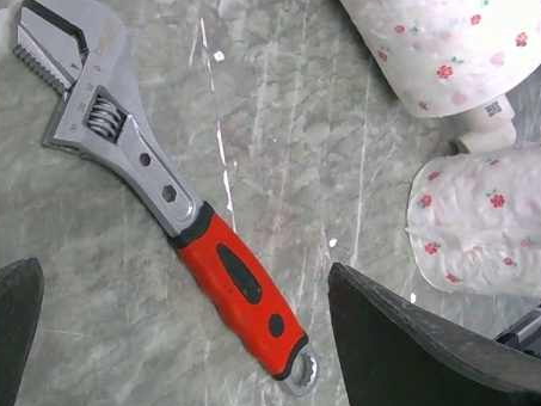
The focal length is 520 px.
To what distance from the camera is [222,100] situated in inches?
11.47

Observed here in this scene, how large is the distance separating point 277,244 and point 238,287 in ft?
0.18

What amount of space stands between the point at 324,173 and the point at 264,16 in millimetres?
108

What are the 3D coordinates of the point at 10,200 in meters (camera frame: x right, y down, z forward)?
(-0.108, -0.001, 0.202)

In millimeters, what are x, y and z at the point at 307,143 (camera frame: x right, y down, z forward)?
(23, -38, 341)

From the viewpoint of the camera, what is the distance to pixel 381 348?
0.353 ft

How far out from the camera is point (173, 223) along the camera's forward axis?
9.68 inches

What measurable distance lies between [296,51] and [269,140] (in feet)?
0.22

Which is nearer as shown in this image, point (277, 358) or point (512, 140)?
point (277, 358)

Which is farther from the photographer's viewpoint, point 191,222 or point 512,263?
point 512,263

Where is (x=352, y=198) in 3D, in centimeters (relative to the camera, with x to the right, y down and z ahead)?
(5.6, -0.3, 37.2)

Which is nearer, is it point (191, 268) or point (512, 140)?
point (191, 268)

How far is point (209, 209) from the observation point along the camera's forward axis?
0.26 meters

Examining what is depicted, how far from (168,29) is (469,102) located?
207 millimetres

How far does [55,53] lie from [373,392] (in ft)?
0.58

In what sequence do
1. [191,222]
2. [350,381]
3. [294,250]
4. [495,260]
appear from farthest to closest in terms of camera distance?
1. [495,260]
2. [294,250]
3. [191,222]
4. [350,381]

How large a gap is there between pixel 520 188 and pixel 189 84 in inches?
9.30

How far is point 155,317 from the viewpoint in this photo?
249 millimetres

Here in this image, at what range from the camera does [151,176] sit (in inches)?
9.51

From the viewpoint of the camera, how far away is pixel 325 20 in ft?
1.20

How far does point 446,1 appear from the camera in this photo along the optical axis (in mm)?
319

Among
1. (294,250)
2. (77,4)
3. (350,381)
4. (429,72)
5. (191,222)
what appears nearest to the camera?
(350,381)

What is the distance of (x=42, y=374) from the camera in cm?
20.6
